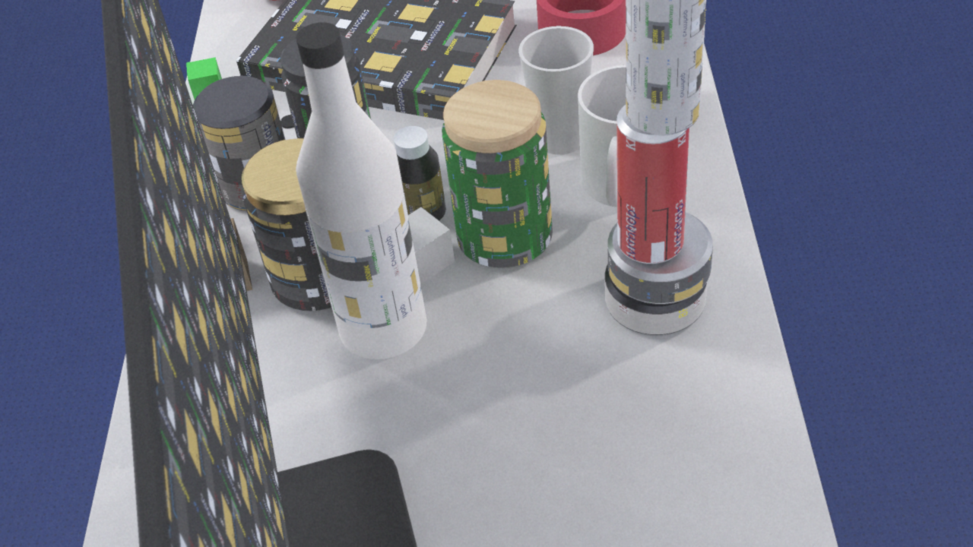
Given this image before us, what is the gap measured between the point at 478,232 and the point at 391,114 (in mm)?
249

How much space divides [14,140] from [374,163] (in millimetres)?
1957

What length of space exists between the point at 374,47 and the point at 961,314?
4.089 ft

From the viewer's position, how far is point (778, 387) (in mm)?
958

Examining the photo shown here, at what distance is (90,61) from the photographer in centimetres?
276.4

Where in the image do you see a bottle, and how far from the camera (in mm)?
(356, 209), 887 mm

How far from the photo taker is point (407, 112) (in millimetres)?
1231

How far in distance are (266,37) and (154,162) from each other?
72.6cm

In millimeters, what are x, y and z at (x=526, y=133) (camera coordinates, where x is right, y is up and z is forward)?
(32, 113, 971)

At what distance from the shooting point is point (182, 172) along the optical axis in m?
0.70

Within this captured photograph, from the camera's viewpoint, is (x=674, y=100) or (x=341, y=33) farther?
(x=341, y=33)

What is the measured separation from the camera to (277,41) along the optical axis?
1.28 meters

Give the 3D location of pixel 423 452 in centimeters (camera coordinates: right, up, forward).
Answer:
(-4.9, -14.0, 94.3)

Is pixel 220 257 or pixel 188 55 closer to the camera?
pixel 220 257

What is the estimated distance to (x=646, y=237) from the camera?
939mm

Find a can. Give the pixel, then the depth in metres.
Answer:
(651, 192), 0.903 metres

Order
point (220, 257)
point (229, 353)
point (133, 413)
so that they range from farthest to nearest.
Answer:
point (220, 257) > point (229, 353) > point (133, 413)

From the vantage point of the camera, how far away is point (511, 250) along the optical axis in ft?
3.44

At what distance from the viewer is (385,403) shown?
0.98m
